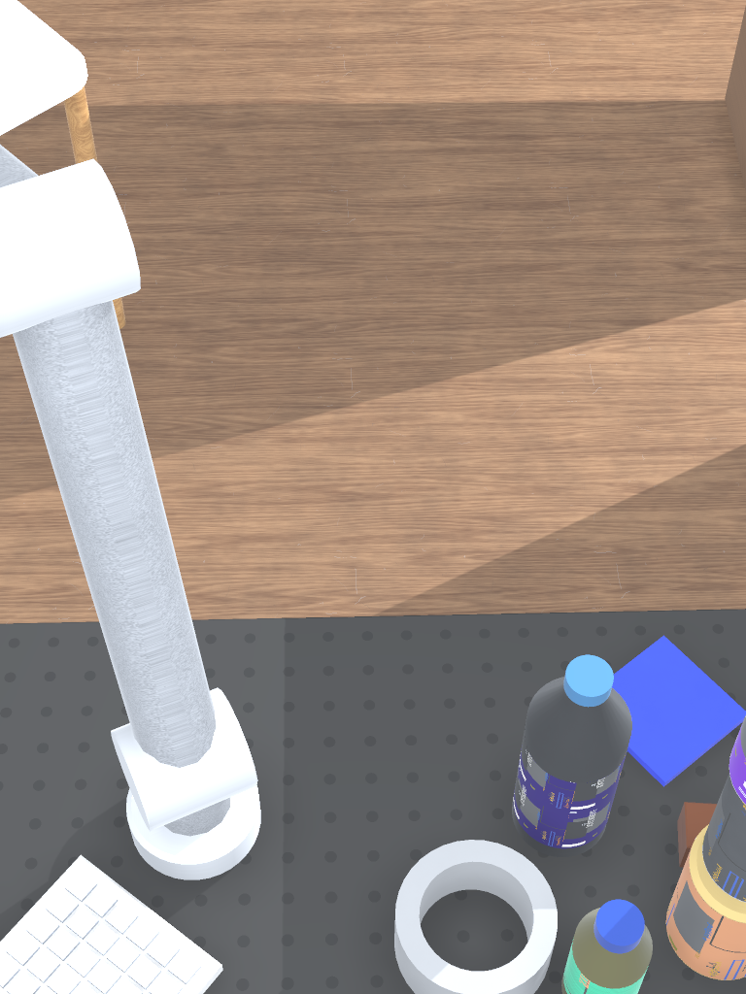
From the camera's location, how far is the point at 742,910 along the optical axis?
1.038 metres

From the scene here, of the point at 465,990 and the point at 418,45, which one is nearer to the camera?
the point at 465,990

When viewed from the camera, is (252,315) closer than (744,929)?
No

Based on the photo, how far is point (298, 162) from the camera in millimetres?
2561

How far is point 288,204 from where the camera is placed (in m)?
2.508

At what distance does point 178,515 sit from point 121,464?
4.150ft

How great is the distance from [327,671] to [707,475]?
3.529 ft

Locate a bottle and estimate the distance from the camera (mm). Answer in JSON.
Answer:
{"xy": [608, 951], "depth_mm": 1030}

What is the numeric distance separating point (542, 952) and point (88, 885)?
314 millimetres

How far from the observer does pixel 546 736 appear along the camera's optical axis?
1065 mm

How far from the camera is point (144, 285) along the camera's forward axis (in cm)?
240.9

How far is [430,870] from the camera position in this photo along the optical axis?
111.9cm

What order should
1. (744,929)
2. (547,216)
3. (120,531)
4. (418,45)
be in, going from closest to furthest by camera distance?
(120,531)
(744,929)
(547,216)
(418,45)

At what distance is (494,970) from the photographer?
1.078 meters

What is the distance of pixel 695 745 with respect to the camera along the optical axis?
4.001 ft

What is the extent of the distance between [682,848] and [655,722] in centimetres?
10.5

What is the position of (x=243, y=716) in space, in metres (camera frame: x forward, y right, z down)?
(1.240, -0.097, 0.165)

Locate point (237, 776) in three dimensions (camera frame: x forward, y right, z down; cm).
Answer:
(109.0, -8.9, 18.4)
